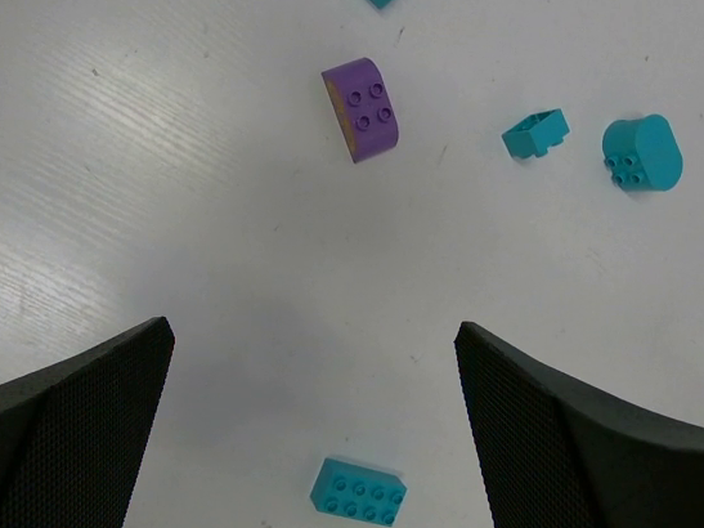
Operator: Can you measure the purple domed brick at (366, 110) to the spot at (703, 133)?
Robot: Somewhere around 32.8 centimeters.
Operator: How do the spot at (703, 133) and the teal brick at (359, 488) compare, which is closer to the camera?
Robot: The teal brick at (359, 488), it seems.
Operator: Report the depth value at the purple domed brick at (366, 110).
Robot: Estimated at 32.0 centimeters.
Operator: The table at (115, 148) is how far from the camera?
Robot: Roughly 28.9 centimeters.
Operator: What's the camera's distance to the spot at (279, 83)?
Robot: About 31.7 centimeters from the camera.
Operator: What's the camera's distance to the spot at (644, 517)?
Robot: Close to 6.2 centimeters.
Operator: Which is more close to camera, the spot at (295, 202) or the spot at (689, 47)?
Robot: The spot at (295, 202) is closest.
